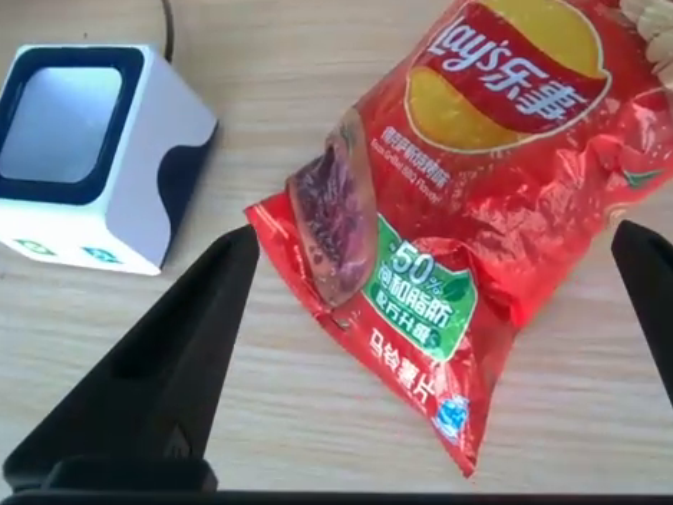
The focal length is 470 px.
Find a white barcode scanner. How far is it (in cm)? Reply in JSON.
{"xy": [71, 144], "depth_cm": 24.7}
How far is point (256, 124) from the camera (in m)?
0.307
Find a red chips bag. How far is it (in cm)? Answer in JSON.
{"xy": [492, 215], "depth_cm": 17.1}
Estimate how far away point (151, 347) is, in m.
0.082
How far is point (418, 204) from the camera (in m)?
0.184
